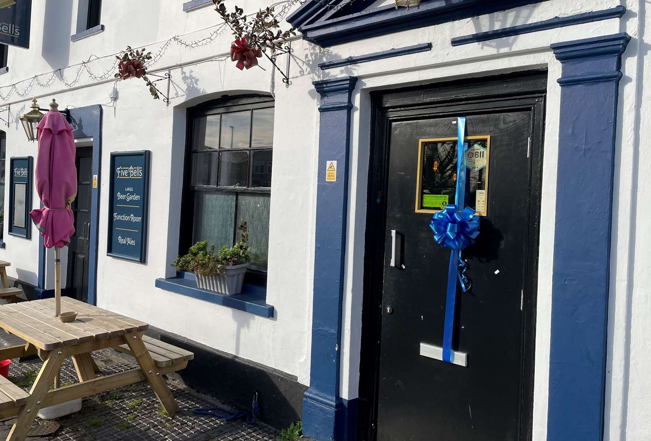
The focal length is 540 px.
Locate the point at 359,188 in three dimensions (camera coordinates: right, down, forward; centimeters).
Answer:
(25, -24, 397)

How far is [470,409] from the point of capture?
3.48 meters

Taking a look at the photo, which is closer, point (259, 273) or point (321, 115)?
point (321, 115)

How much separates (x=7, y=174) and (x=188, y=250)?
186 inches

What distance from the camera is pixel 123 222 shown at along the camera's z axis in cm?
603

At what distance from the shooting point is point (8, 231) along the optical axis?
8.45m

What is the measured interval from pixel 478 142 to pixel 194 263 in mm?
2797

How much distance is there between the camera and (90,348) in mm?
4090

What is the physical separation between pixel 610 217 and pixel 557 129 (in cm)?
56

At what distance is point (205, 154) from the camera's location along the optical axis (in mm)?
5494

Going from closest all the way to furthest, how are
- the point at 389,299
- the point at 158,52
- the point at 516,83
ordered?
1. the point at 516,83
2. the point at 389,299
3. the point at 158,52

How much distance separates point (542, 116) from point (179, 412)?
3664 mm

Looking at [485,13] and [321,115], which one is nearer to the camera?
[485,13]

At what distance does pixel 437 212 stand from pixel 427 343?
902 mm

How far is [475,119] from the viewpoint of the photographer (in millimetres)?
3490

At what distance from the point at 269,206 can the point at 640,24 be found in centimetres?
308

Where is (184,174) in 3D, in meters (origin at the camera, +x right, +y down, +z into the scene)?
(-1.46, -0.48, 5.60)

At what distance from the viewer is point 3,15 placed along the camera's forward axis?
746cm

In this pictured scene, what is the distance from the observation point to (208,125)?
18.0ft

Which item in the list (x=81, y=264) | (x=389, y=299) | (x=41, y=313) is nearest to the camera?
(x=389, y=299)

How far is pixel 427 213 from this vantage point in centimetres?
368

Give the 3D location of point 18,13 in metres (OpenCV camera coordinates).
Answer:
(-4.31, -2.92, 7.58)

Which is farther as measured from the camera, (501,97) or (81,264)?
(81,264)
